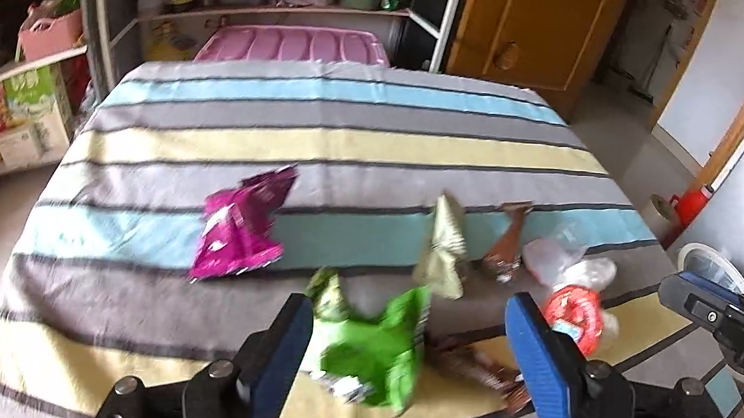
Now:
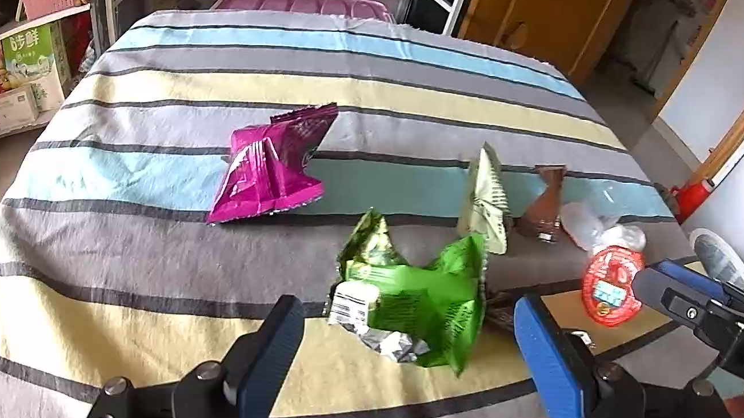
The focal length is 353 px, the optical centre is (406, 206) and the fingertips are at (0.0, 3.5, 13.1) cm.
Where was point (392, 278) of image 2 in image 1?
[337, 331]
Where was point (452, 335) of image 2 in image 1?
[394, 380]
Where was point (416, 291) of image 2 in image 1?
[358, 343]
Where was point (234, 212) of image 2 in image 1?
[209, 270]
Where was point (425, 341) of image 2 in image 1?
[373, 384]
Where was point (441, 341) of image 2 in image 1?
[385, 385]
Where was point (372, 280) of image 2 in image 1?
[322, 332]
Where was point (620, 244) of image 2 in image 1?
[581, 281]
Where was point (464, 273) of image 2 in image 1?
[400, 327]
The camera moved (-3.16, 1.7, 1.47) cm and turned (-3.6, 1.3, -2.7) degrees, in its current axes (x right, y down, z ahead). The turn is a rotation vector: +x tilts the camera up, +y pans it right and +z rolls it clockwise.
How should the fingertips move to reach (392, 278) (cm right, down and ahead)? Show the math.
Same point in image 1: (337, 331)
Lens distortion: too large to triangulate
Estimated depth ~ 13.5 cm
Right of the camera = (x - centre x) * depth / focal length = (392 - 406) * 13.5 / 353 = -0.5 cm
Down from the camera = (y - centre y) * depth / focal length = (278 - 206) * 13.5 / 353 = 2.8 cm
Offset = (right, down, depth) - fingertips = (-0.5, 2.8, 13.5) - (0.0, 3.5, 13.1) = (-0.5, -0.7, 0.4) cm
Between the fingers? maybe
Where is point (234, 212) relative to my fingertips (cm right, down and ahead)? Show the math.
Same point in image 1: (209, 270)
Lens distortion: too large to triangulate
Estimated depth ~ 16.0 cm
Right of the camera ~ -8.5 cm
Down from the camera ~ 0.3 cm
Offset = (right, down, depth) - fingertips = (-8.5, 0.3, 16.0) - (0.0, 3.5, 13.1) = (-8.5, -3.2, 2.9) cm
Between the fingers? no
